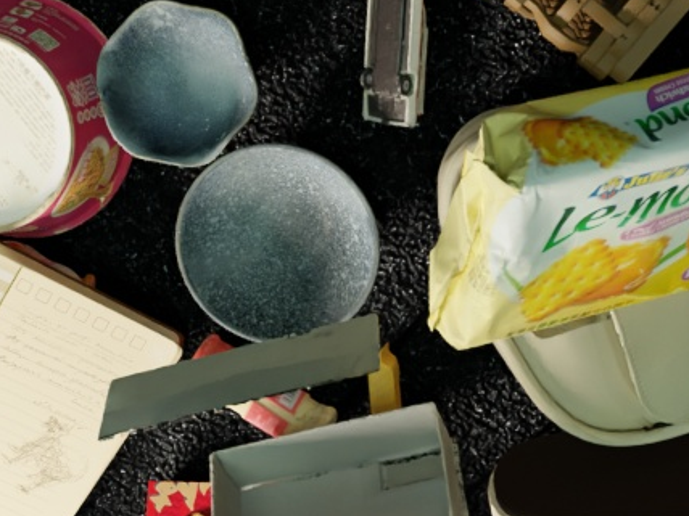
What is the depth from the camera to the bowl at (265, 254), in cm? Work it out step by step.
Edge pixels: (175, 243), (379, 243)
Actual size across the line of sight ≈ 13.7 cm
Size in pixels = 379 - 175 = 204 px
Focal length ≈ 1480 px
Depth = focal length × actual size / size in pixels = 1480 × 13.7 / 204 = 99.4 cm
